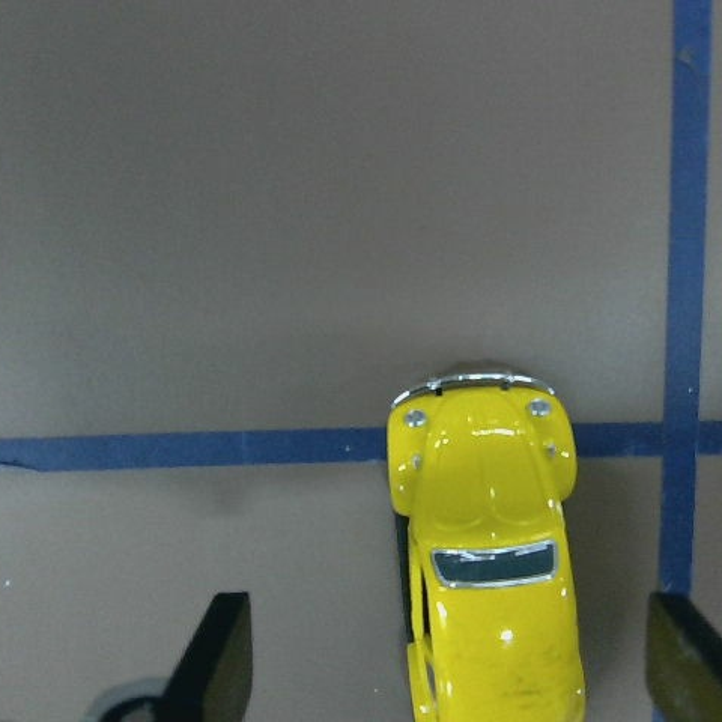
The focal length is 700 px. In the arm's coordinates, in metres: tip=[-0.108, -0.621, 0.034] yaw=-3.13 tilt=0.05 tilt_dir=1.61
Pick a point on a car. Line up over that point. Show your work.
Car: at (494, 587)
Going straight down, the gripper lands at: (444, 613)
Error right in the picture ≈ 0.012 m
Error up in the picture ≈ 0.007 m
Picture right, in the arm's axes = (cos(yaw), sin(yaw)) = (cos(-3.13), sin(-3.13)) = (-1.000, -0.012)
Picture up, in the arm's axes = (-sin(yaw), cos(yaw)) = (0.012, -1.000)
Move = error right * picture right + error up * picture up = 0.012 * (-1.000, -0.012) + 0.007 * (0.012, -1.000) = (-0.012, -0.007) m
New position = tip + move = (-0.108, -0.621) + (-0.012, -0.007) = (-0.120, -0.628) m
Distance to move = sqrt((-0.012)^2 + (-0.007)^2) = 0.014 m
Already lined up (within 0.02 m)? 0.014 < 0.02, so yes
